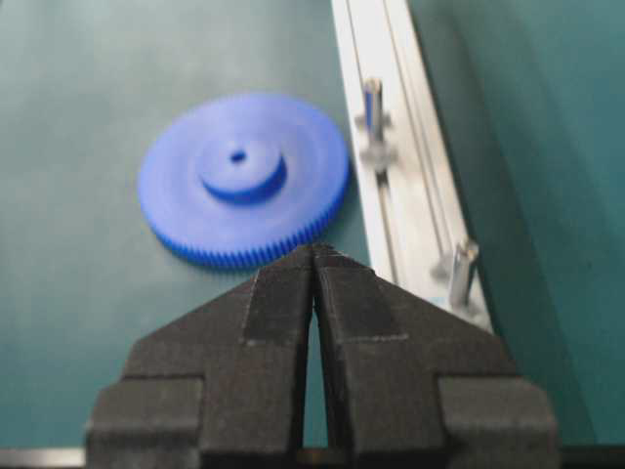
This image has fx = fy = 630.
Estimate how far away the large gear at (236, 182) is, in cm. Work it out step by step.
Real span ≈ 14.6 cm
Edges: (150, 225), (339, 131)
Span in the image = √((339 − 150)² + (225 − 131)²) = 211 px
Depth = focal length × real span ÷ span in the image = 630 × 14.6 ÷ 211 = 43.6 cm
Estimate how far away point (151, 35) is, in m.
0.573
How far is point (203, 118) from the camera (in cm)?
47.0
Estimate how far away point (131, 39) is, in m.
0.574
